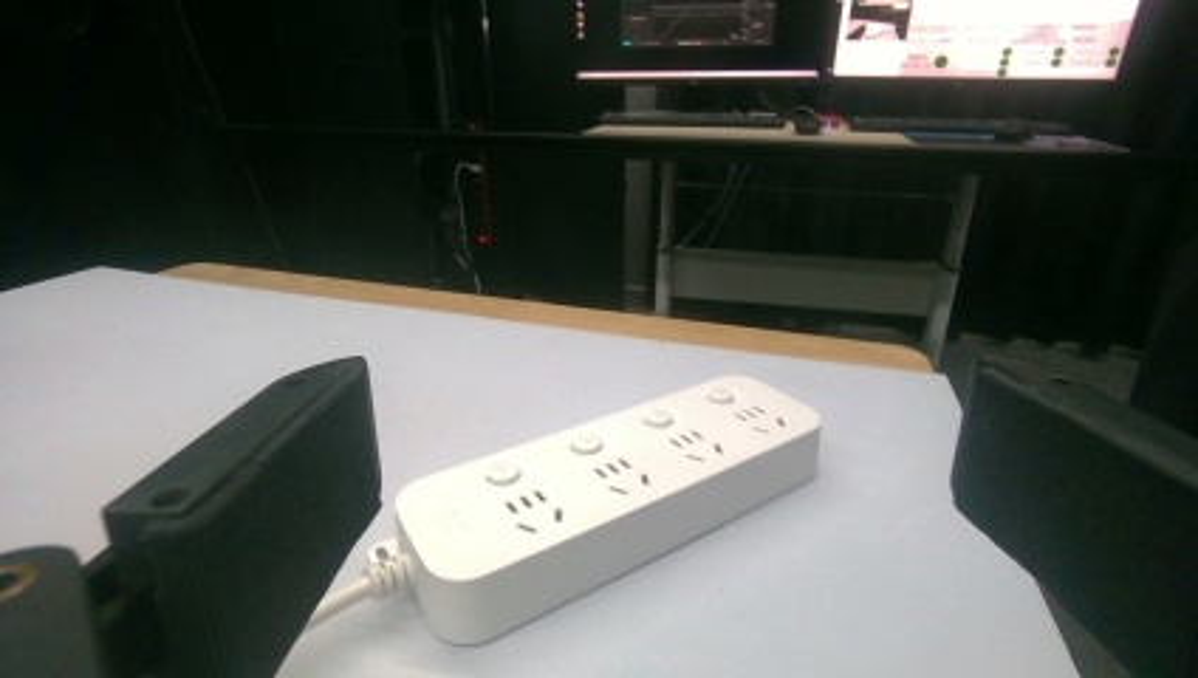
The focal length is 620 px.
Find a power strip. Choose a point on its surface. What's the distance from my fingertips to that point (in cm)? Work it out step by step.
Where the fingertips would meet: pixel (647, 374), depth ≈ 11.2 cm
Power strip: pixel (529, 524), depth ≈ 23.6 cm
Ahead = object depth − fingertip depth = 23.6 − 11.2 = 12.4 cm
Right of the fingertips ≈ -3.5 cm
Down from the fingertips ≈ 6.5 cm
Distance = √(ahead² + right² + down²) = √(12.4² + (-3.5)² + 6.5²) = 14.4 cm
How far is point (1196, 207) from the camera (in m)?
1.828
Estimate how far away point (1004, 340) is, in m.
2.229
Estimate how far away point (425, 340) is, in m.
0.479
